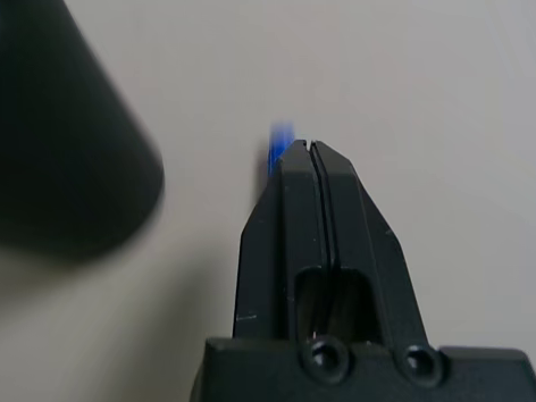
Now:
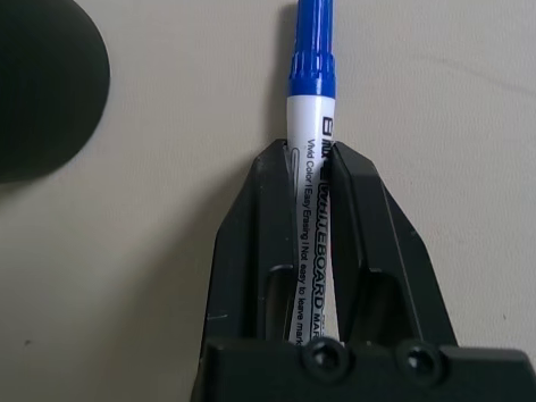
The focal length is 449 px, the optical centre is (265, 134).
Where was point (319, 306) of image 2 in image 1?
hidden
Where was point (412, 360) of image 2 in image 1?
on the gripper
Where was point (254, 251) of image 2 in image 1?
on the gripper
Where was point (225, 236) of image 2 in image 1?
on the gripper
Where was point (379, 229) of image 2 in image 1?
on the gripper
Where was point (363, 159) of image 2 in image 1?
on the gripper
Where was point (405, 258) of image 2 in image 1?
on the gripper
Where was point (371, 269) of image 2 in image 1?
on the gripper
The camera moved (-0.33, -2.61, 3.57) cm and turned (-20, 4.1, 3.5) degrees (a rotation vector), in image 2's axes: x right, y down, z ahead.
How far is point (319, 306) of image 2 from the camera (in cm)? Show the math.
Same point in image 1: hidden, so can't triangulate
Depth by eye ≈ 11.3 cm
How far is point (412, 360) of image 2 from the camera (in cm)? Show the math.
Same point in image 1: it moves with the camera, so can't triangulate
Depth by eye ≈ 6.0 cm
